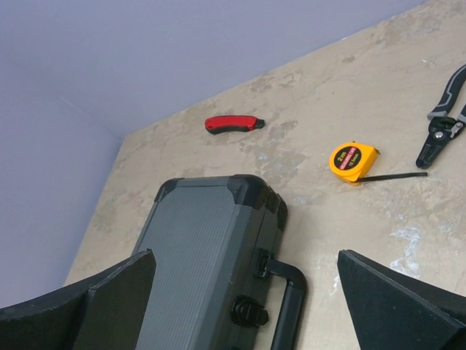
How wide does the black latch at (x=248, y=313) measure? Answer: Approximately 3.2 cm.
